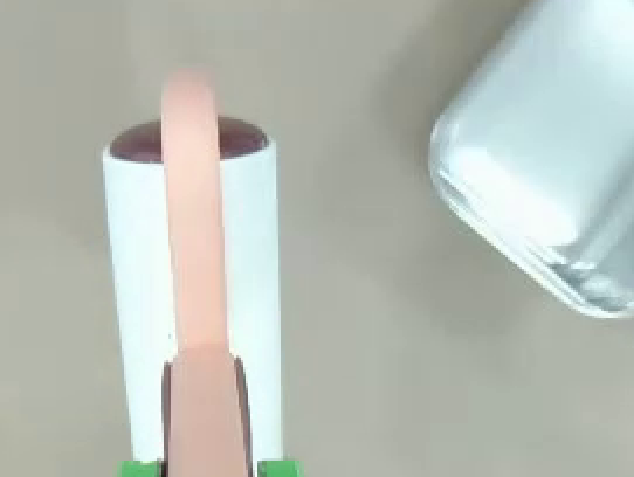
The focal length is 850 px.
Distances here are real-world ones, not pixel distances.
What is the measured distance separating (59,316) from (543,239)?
0.796ft

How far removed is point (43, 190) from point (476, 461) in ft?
0.85

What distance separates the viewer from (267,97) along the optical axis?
0.39 metres

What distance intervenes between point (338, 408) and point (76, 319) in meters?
0.14

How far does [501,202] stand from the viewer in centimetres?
41.2

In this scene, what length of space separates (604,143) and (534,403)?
13.8 cm

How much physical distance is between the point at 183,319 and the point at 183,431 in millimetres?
29

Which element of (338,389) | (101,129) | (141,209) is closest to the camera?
(141,209)

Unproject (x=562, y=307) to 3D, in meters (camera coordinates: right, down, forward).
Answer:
(0.127, 0.034, 0.425)

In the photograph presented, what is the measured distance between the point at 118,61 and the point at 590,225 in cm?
24.5

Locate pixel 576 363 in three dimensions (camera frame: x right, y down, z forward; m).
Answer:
(0.138, 0.064, 0.431)

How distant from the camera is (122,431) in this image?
41.0cm

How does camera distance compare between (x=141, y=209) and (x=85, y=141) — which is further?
(x=85, y=141)

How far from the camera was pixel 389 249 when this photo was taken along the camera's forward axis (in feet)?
1.35

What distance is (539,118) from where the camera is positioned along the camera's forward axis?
40.9 centimetres

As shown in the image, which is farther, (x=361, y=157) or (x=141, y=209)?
(x=361, y=157)

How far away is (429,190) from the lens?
1.340ft

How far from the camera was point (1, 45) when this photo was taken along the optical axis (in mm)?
374

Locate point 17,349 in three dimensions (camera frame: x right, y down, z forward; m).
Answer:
(-0.147, 0.054, 0.398)

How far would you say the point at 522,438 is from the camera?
17.10 inches

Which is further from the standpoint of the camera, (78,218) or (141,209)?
(78,218)

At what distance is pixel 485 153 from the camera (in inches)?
16.08

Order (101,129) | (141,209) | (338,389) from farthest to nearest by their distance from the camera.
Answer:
(338,389) > (101,129) > (141,209)
